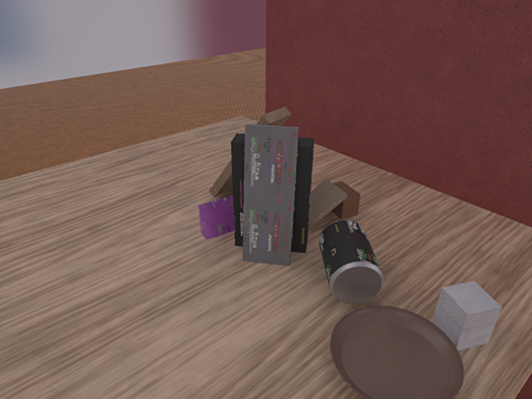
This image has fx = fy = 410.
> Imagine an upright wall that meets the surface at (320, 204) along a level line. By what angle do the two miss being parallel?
59°
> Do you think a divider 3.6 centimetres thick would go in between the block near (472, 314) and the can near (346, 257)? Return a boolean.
true
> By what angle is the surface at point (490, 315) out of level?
90°
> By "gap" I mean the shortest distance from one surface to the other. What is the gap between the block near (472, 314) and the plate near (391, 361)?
0.9 centimetres
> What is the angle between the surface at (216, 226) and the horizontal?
65°
